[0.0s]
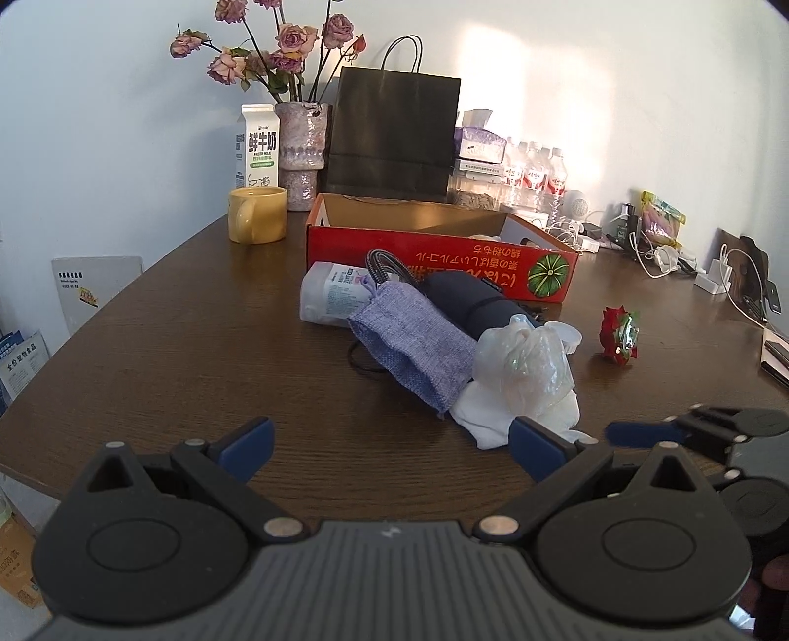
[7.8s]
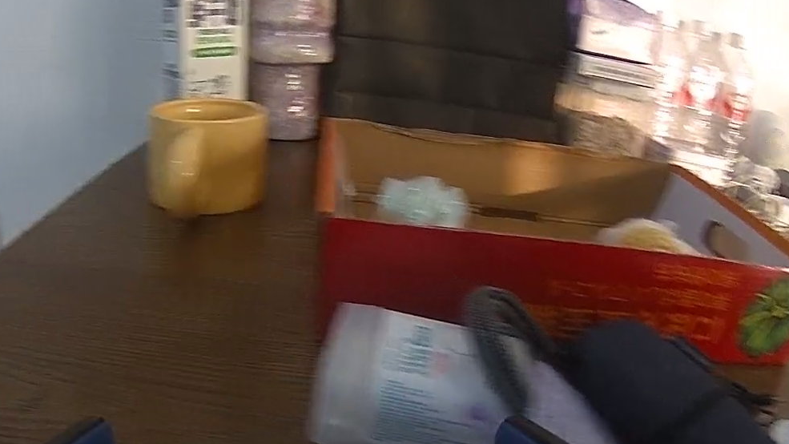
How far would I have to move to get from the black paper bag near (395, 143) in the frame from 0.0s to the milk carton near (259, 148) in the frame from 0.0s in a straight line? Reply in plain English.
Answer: They're about 0.273 m apart.
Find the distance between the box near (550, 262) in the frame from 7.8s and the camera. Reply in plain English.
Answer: Roughly 0.285 m from the viewpoint.
